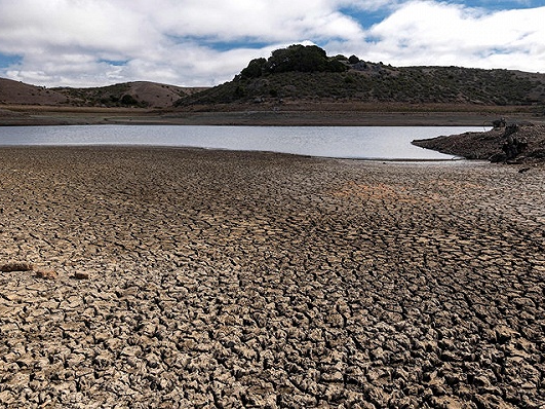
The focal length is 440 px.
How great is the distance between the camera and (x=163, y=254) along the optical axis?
710cm

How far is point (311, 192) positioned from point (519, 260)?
639 cm

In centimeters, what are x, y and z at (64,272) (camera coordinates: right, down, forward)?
(-297, 97, 628)

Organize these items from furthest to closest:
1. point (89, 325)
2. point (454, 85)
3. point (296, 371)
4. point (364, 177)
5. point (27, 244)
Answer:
point (454, 85), point (364, 177), point (27, 244), point (89, 325), point (296, 371)

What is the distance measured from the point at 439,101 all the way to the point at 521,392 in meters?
70.3

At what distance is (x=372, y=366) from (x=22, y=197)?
33.5ft

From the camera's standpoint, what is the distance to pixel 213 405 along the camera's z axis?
3.64 metres

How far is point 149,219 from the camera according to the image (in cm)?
920

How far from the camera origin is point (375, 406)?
11.9 feet

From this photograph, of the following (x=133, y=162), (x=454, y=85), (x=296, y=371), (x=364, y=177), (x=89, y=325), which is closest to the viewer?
(x=296, y=371)

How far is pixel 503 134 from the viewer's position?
2593cm

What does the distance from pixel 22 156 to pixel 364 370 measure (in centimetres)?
2080

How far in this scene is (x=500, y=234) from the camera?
7988 millimetres

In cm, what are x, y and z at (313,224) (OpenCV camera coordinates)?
(84, 41, 891)

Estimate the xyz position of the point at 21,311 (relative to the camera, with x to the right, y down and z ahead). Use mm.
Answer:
(-2915, 1244, 5116)

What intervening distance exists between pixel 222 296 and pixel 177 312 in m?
0.65

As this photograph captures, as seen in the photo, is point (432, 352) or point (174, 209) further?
point (174, 209)

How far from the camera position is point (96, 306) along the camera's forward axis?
17.4 ft

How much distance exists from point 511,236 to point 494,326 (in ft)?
12.1

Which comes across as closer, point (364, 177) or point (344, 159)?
point (364, 177)

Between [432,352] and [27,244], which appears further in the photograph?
[27,244]

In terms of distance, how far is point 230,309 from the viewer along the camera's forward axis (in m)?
5.22

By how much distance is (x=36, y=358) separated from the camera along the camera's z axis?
4.23m
